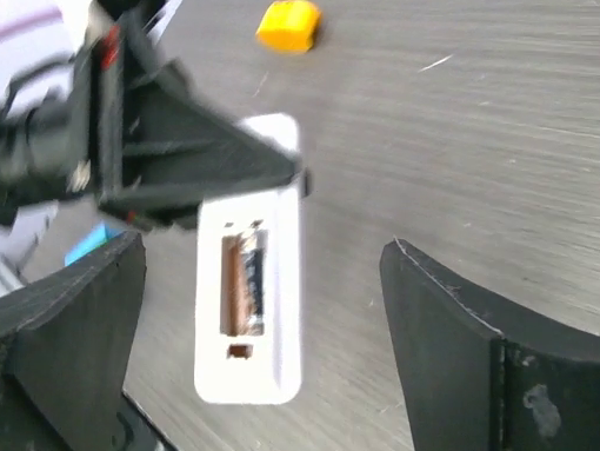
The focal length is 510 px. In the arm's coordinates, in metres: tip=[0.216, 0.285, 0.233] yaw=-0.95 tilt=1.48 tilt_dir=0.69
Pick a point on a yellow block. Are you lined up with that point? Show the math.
Yellow block: at (288, 26)
Where the gripper would land if lowered straight down: (479, 387)
Gap right in the image ≈ -0.093 m
Gap up in the image ≈ 0.334 m
Image right, in the arm's axes = (cos(yaw), sin(yaw)) = (cos(-0.95), sin(-0.95)) = (0.582, -0.813)
Image up, in the arm's axes = (-sin(yaw), cos(yaw)) = (0.813, 0.582)
Move = gap right · image right + gap up · image up = -0.093 · (0.582, -0.813) + 0.334 · (0.813, 0.582) = (0.217, 0.270) m
Target = tip + move = (0.216, 0.285) + (0.217, 0.270) = (0.433, 0.555) m
Length of the move = √(0.217² + 0.270²) = 0.346 m
Lined up (within 0.02 m)? 0.346 ≥ 0.02, so no
